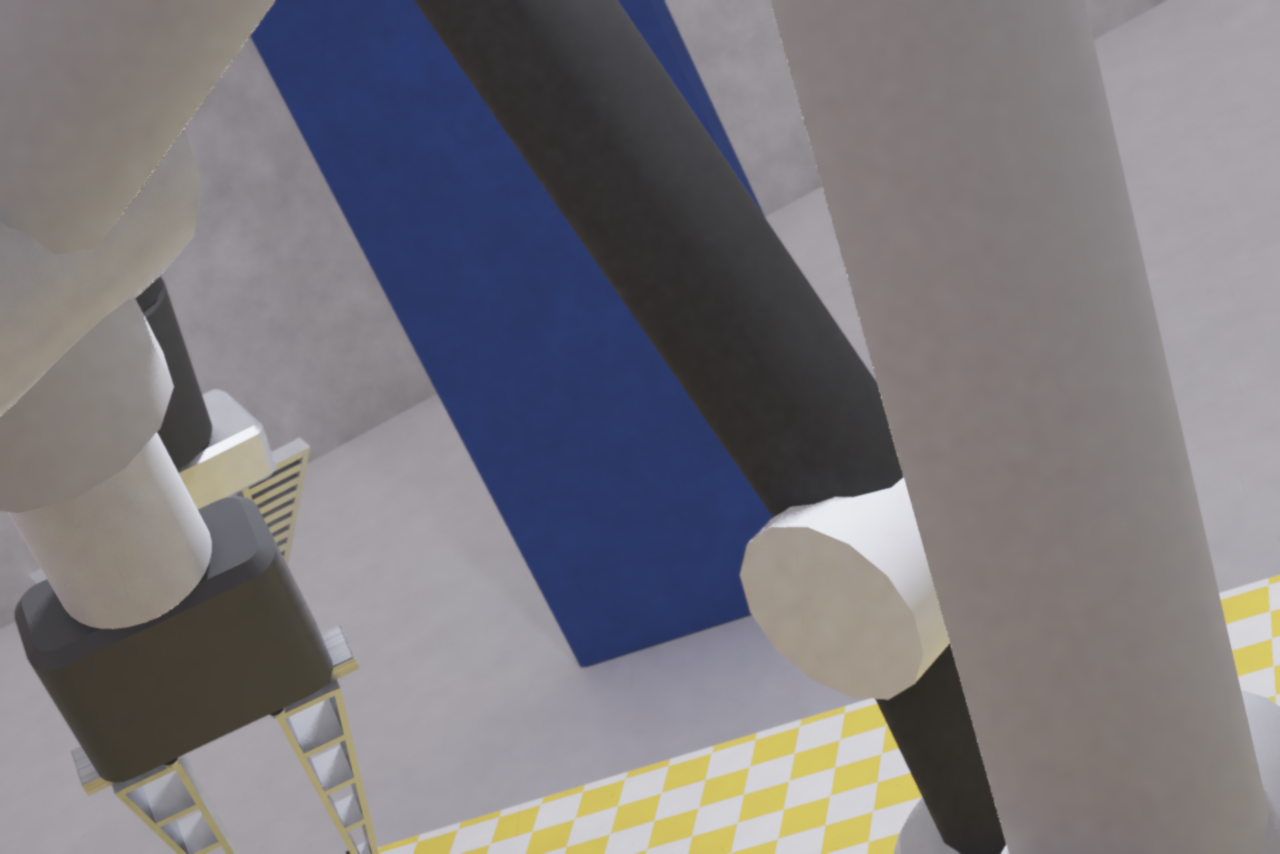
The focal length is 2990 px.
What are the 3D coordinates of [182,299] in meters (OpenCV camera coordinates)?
(-0.585, -0.163, 3.824)

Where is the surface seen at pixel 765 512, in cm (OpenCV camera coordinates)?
(12.3, 8.4, 292.3)

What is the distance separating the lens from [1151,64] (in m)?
3.864

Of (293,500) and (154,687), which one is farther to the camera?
(293,500)

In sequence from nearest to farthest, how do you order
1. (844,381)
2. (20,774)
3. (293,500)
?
(844,381), (293,500), (20,774)

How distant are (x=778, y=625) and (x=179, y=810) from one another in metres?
0.241

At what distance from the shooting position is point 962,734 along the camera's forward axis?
3.430ft

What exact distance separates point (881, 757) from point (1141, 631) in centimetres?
52.3

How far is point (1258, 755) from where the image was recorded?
786 mm

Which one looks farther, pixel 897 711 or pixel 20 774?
pixel 20 774

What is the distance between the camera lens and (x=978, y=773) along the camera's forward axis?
3.451 ft

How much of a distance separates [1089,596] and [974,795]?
0.360 metres

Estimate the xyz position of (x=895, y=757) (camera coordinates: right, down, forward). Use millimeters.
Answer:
(105, 136, 1227)

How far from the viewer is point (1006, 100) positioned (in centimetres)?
65.1

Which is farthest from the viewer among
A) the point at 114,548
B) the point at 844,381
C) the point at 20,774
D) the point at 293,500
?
the point at 20,774

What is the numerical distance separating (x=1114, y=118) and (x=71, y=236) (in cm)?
313.3

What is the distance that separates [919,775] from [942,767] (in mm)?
16

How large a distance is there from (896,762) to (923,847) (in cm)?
13.3

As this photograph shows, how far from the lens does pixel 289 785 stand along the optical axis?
122.17 inches

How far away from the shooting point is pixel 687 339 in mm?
1006

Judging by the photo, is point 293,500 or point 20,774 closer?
point 293,500

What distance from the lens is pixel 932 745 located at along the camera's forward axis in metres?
1.051

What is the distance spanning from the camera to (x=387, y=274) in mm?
2867
